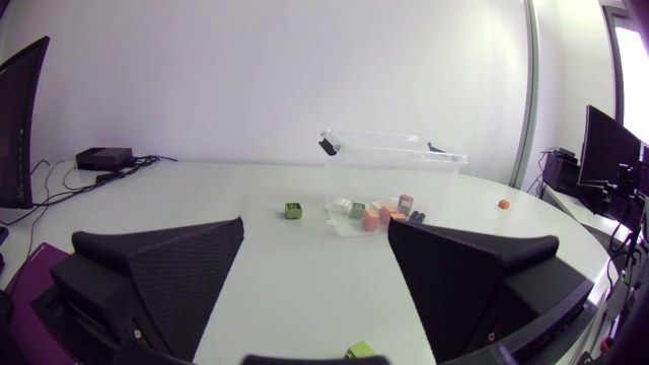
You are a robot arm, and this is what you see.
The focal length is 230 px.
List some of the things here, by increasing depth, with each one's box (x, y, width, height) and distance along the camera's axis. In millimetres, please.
green cube: [345, 341, 30, 17]; 168 mm
clear plastic bin: [319, 129, 148, 107]; 383 mm
green cube: [350, 203, 15, 16]; 404 mm
orange block: [361, 209, 18, 22]; 412 mm
orange block: [379, 204, 17, 20]; 412 mm
green cube: [285, 203, 17, 16]; 459 mm

